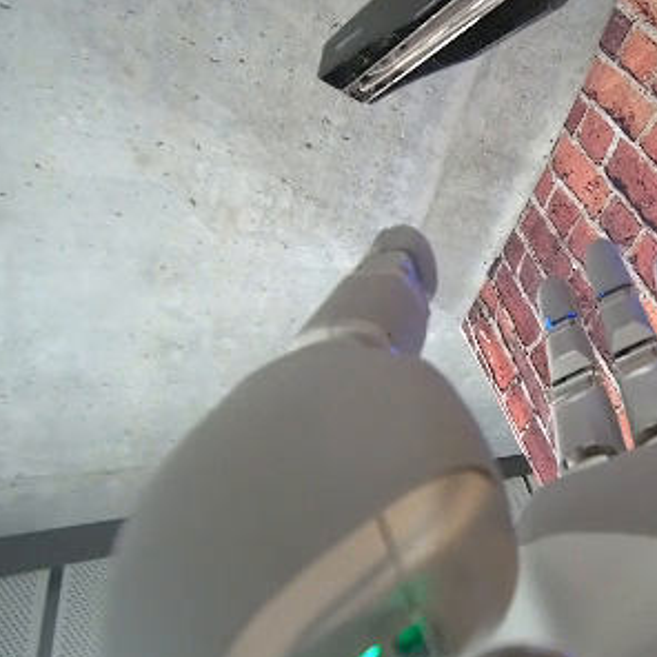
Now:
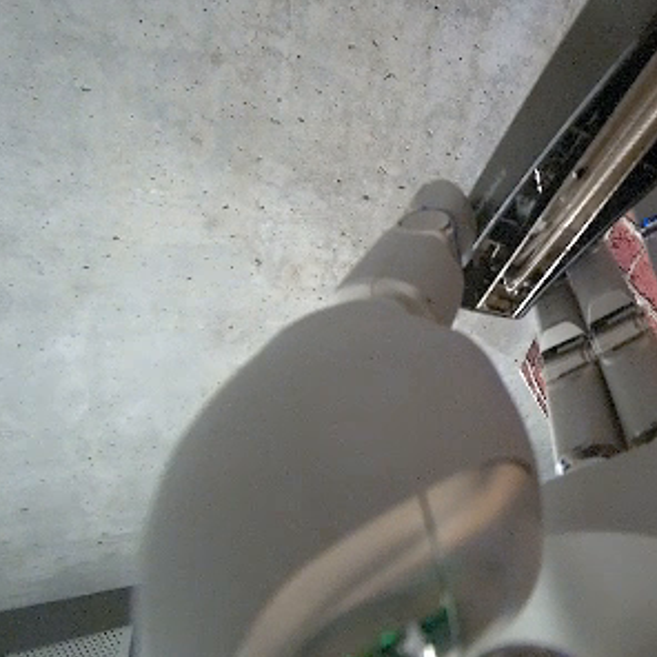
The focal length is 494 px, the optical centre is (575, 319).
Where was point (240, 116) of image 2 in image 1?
[177, 51]
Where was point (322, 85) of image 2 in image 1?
[266, 27]
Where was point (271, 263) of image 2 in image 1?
[207, 204]
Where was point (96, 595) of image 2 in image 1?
[9, 539]
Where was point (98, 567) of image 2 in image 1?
[11, 509]
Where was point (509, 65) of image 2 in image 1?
hidden
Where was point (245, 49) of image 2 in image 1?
out of view
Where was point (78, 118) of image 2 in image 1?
out of view
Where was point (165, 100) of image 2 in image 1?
[95, 27]
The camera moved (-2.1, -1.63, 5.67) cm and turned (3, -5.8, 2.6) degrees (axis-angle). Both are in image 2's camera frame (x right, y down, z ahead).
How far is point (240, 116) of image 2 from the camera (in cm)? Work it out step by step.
Same point in image 1: (177, 51)
Lens distortion: small, but non-square pixels can throw off triangulation
Depth ≈ 65.2 cm
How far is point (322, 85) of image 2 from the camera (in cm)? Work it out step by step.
Same point in image 1: (266, 27)
Lens distortion: small, but non-square pixels can throw off triangulation
Depth ≈ 66.8 cm
